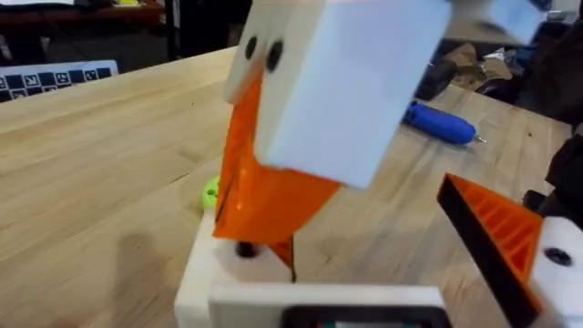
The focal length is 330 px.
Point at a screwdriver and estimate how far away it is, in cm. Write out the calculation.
Pixel: (435, 122)
Endpoints: (441, 138), (450, 115)
Apparent size = √((450 - 441)² + (138 - 115)²) = 25 px
Physical size ≈ 4.5 cm
Depth = focal length × physical size / apparent size = 330 × 4.5 / 25 = 59.4 cm
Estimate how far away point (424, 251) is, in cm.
38.5
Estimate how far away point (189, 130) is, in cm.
51.1
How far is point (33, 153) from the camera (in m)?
0.418
